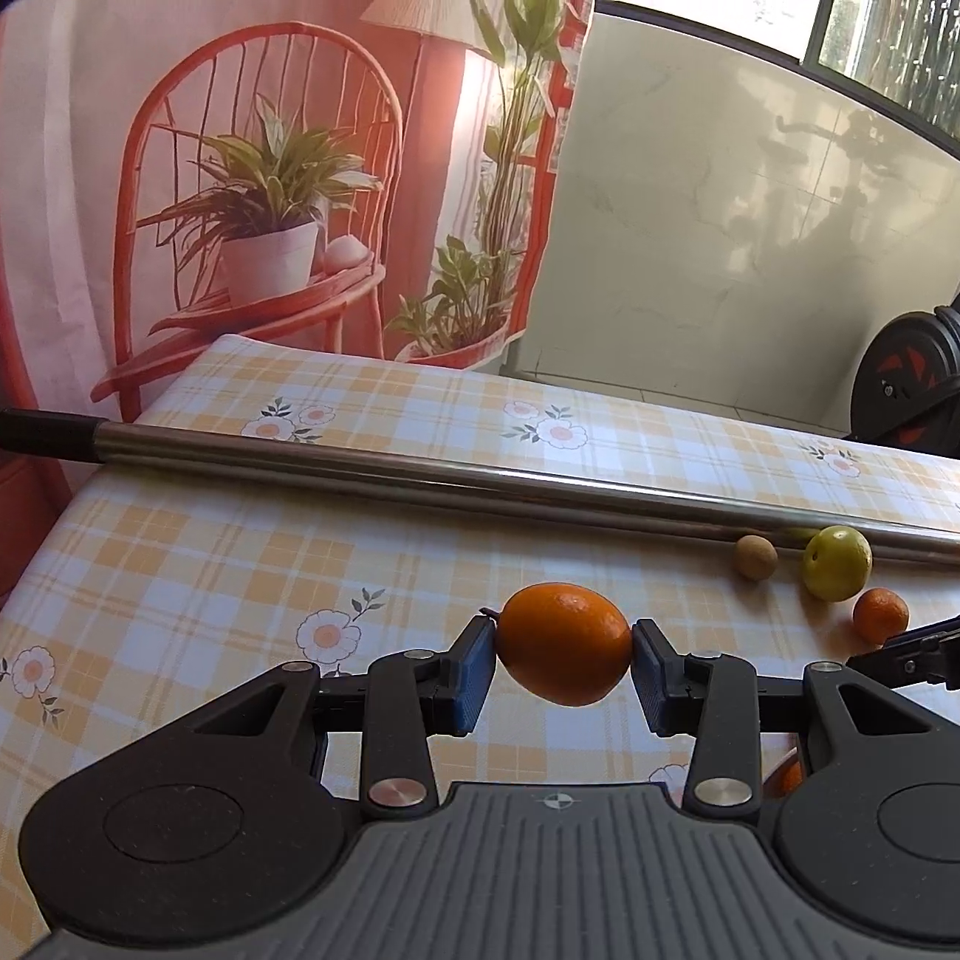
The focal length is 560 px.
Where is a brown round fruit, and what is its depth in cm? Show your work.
Location: (756, 558)
Endpoints: (756, 535), (756, 580)
Size in pixels = 580 − 535 = 45 px
Real size ≈ 2.7 cm
Distance = focal length × real size ÷ size in pixels = 560 × 2.7 ÷ 45 = 33.6 cm
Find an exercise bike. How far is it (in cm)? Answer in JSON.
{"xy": [929, 385], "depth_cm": 109.1}
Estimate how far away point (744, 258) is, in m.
1.284
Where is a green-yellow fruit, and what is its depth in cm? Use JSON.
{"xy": [838, 558], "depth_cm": 30.1}
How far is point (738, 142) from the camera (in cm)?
108.8
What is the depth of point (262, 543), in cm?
26.9
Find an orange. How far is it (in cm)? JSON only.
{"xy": [879, 611], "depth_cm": 28.7}
